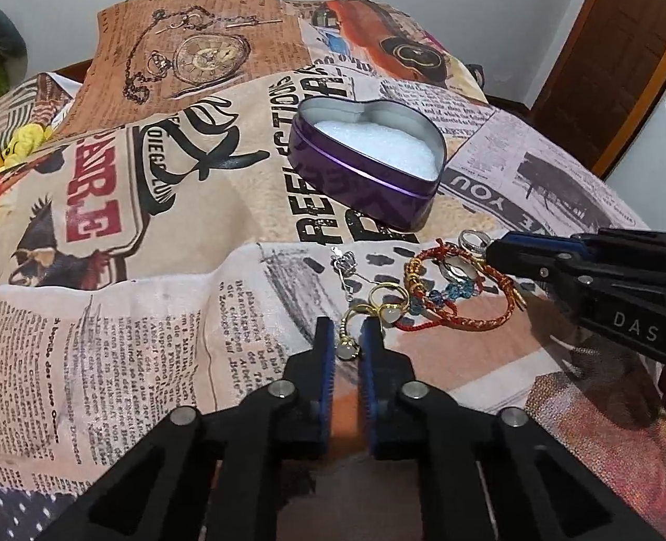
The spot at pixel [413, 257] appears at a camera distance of 16.1 cm.
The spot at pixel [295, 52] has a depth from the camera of 39.7 cm.
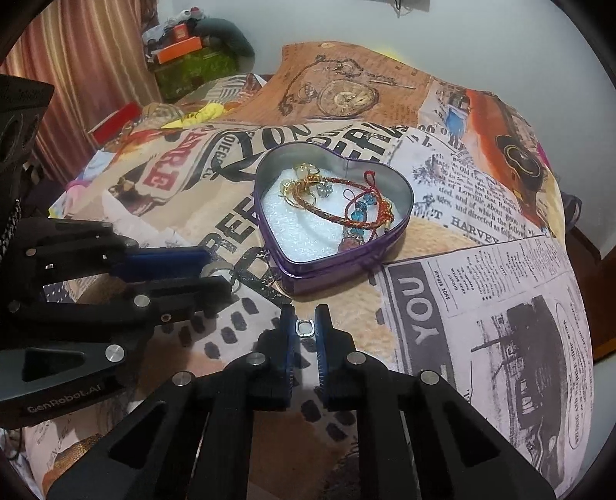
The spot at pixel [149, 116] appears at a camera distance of 69.5 cm.
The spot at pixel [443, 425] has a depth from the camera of 4.3 cm.
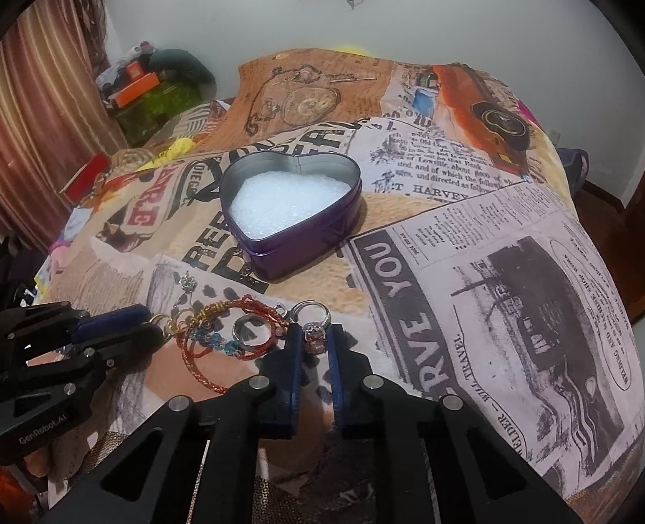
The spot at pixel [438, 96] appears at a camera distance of 46.5 cm.
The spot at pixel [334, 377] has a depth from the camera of 8.4 cm.
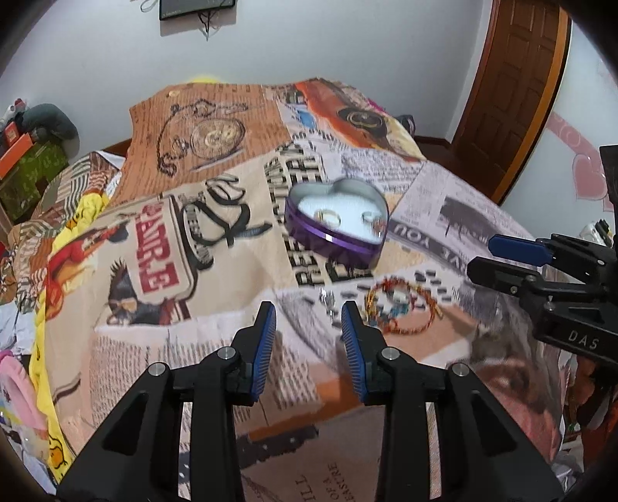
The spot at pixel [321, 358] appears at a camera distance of 14.1 cm.
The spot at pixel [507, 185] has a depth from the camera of 86.3 cm.
